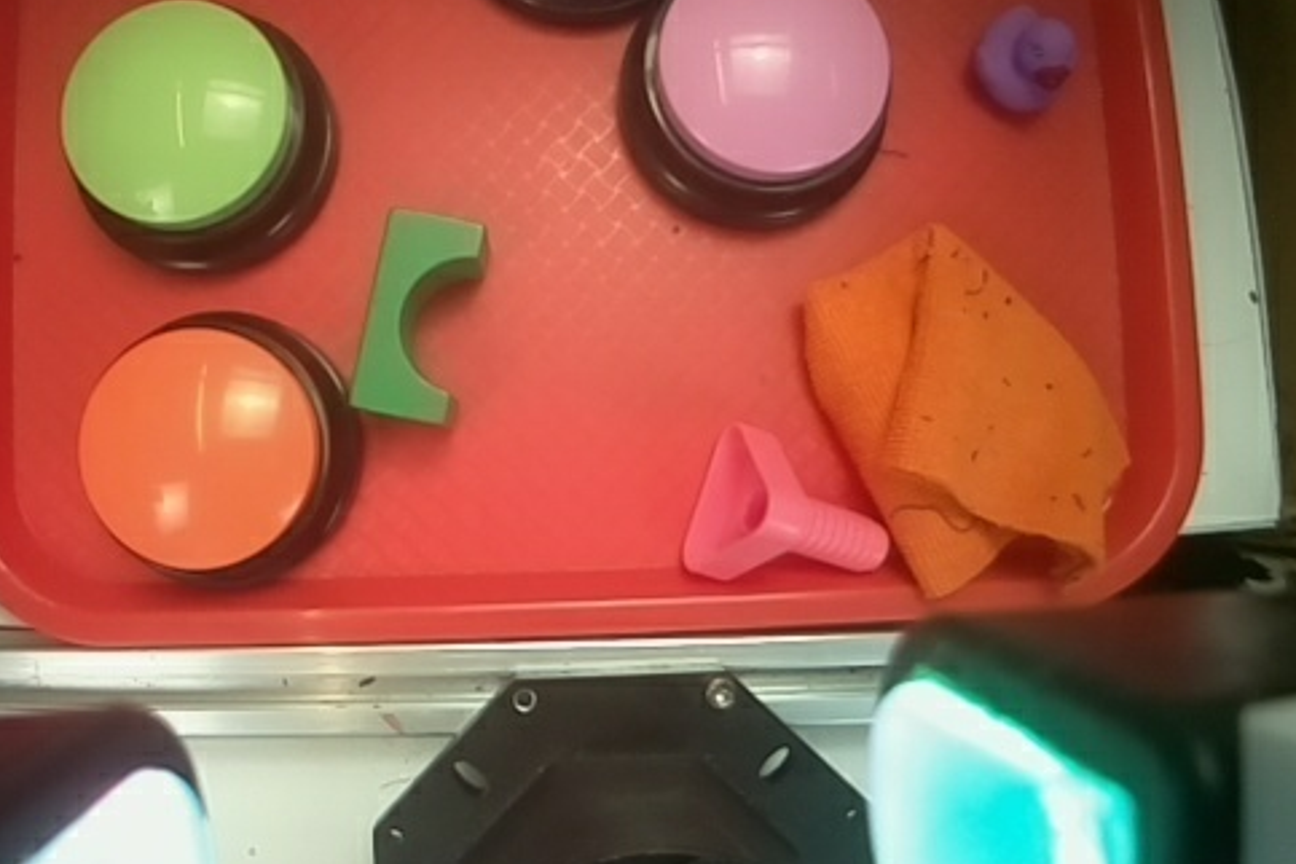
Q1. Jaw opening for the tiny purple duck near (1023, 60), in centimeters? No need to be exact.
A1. 3

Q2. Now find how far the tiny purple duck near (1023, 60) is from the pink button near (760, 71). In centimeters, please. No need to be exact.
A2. 10

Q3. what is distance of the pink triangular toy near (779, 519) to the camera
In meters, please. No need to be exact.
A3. 0.26

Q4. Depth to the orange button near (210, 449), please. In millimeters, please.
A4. 249

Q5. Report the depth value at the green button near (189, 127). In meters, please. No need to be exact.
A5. 0.26

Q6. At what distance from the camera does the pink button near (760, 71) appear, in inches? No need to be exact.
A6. 10

